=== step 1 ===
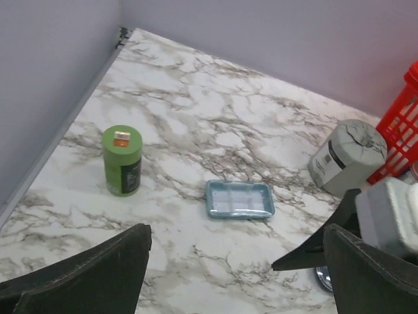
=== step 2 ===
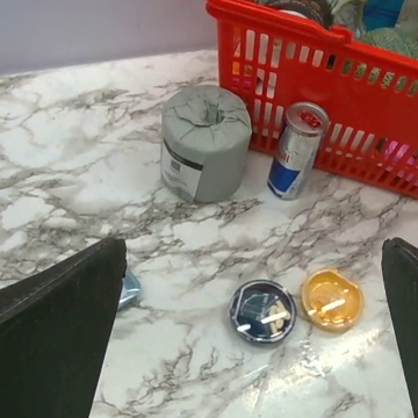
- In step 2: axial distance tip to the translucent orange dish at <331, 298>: 16.3 centimetres
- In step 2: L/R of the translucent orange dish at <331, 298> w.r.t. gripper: Right
